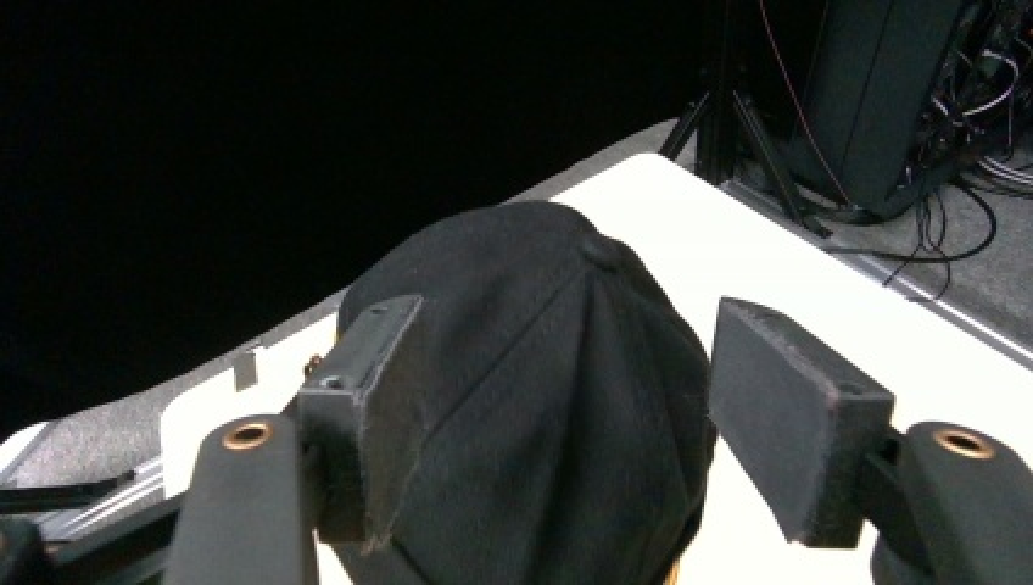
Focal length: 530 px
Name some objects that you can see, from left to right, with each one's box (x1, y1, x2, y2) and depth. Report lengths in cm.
- black cloth: [0, 0, 699, 441], 95.6 cm
- black cloth: [339, 202, 716, 585], 15.9 cm
- black metal stand: [660, 0, 831, 236], 136.6 cm
- black computer case: [741, 0, 989, 217], 113.0 cm
- black cable: [882, 190, 953, 302], 127.7 cm
- black cable: [960, 176, 1033, 200], 136.0 cm

